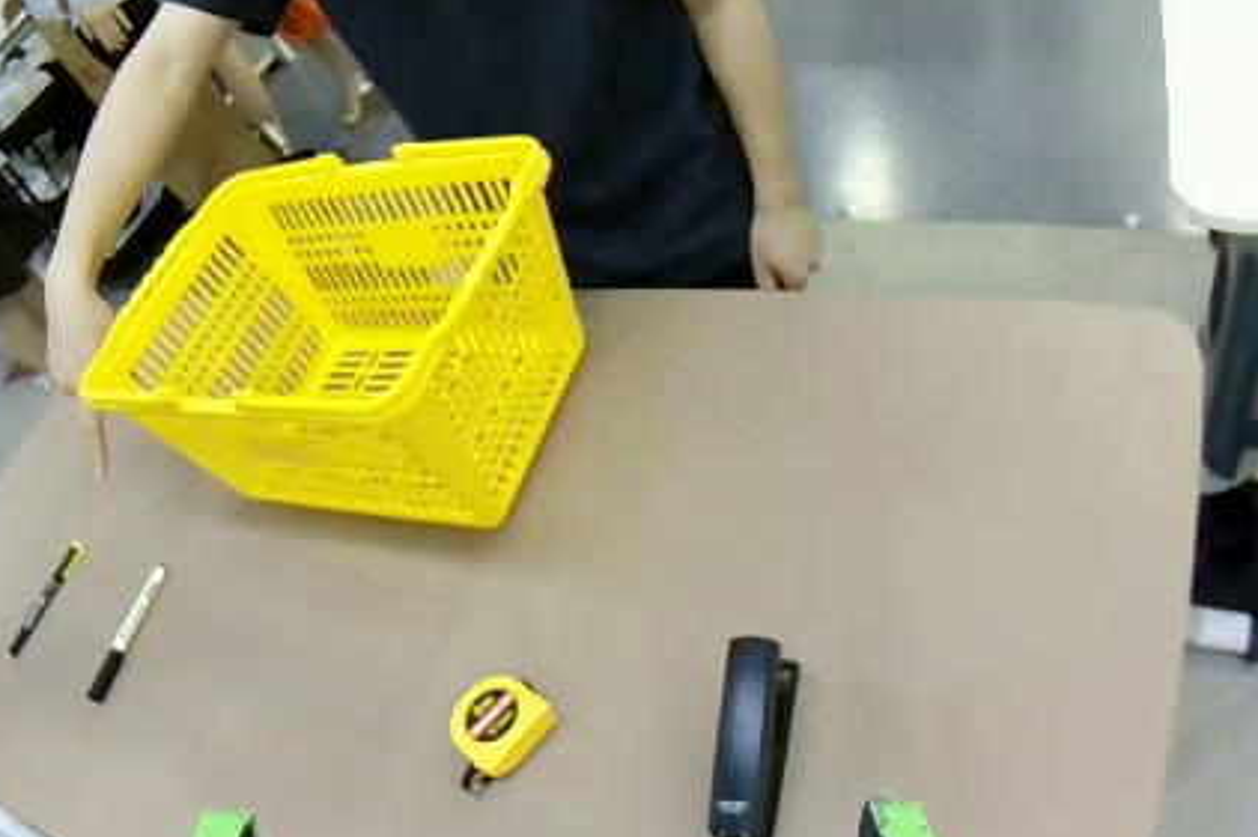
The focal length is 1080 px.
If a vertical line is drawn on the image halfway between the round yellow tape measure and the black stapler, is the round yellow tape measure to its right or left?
left

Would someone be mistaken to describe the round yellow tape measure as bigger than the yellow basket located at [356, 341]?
yes

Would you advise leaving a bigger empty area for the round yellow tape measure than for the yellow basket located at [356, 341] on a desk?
no

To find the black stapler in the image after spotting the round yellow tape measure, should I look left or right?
right

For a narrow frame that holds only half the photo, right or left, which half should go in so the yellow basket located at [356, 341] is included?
left

